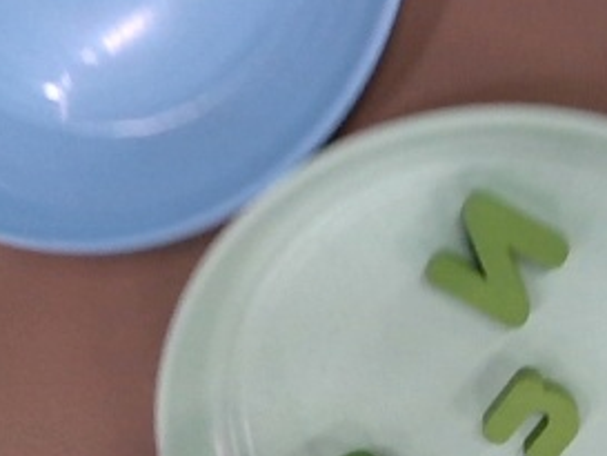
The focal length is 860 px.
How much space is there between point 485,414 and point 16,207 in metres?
0.147

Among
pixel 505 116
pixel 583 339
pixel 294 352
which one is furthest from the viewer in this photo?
pixel 294 352

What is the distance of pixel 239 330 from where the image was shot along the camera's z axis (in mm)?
255

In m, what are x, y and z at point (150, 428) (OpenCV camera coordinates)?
(-0.049, 0.064, 0.285)

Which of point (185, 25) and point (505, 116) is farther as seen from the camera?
point (185, 25)

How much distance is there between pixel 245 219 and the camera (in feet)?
0.763

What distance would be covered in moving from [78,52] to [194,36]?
0.036m

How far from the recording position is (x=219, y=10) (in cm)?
23.5

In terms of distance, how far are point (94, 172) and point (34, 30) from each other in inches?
1.77

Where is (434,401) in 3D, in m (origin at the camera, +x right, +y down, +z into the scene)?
(0.039, 0.050, 0.253)

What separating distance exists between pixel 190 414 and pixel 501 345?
0.304ft

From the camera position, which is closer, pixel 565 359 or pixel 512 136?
pixel 512 136

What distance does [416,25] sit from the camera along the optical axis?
0.227 m

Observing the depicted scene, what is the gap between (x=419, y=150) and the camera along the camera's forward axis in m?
0.224

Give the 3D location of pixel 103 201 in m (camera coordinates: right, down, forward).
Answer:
(-0.056, -0.008, 0.247)

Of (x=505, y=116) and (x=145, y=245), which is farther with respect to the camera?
(x=145, y=245)

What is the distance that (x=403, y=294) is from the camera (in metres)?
0.245

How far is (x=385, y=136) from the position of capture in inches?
8.65

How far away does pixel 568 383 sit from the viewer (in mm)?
242

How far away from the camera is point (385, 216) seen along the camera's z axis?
0.237m

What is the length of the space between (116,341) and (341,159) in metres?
0.102

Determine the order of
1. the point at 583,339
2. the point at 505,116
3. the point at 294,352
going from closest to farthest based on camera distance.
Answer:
1. the point at 505,116
2. the point at 583,339
3. the point at 294,352

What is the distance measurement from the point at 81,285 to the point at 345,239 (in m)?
0.089
